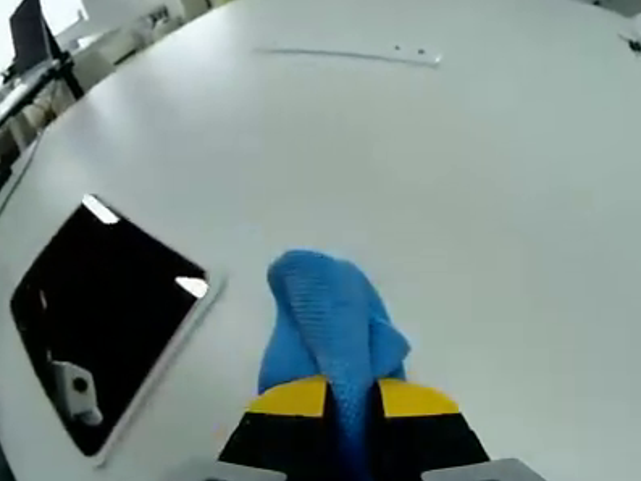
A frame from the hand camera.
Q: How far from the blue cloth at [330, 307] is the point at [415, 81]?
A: 28.9cm
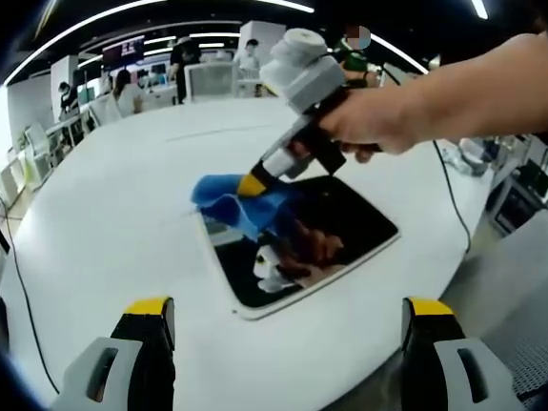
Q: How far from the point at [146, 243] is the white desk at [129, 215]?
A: 7.1cm
